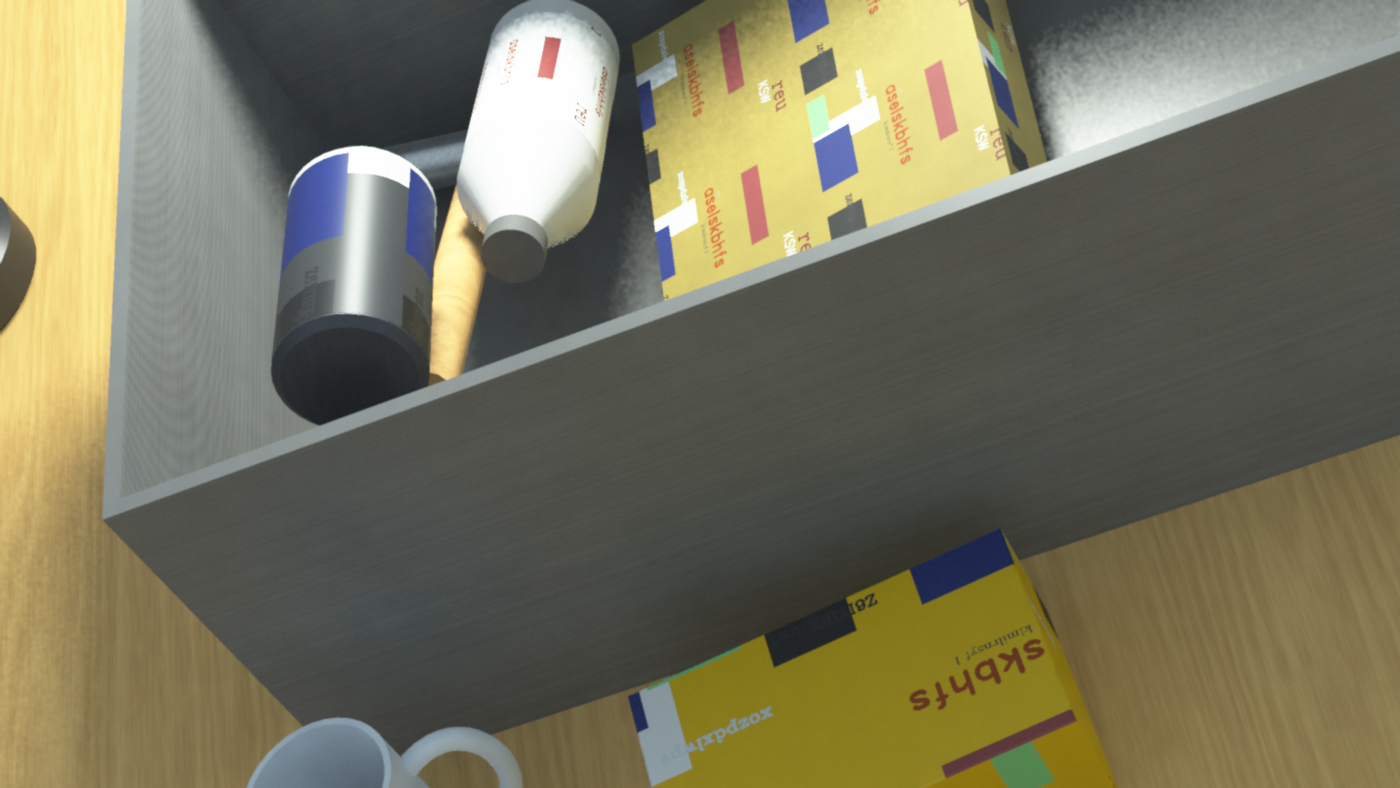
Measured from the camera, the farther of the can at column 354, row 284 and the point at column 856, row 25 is the point at column 856, row 25.
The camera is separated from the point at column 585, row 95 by 1.4 meters.
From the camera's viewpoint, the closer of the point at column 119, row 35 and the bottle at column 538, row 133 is the bottle at column 538, row 133.
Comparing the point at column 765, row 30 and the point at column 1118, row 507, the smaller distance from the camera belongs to the point at column 1118, row 507.
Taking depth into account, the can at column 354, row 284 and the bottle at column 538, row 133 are 0.2 meters apart.
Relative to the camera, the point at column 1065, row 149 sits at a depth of 1.4 meters.
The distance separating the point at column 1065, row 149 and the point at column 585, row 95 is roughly 0.2 meters.
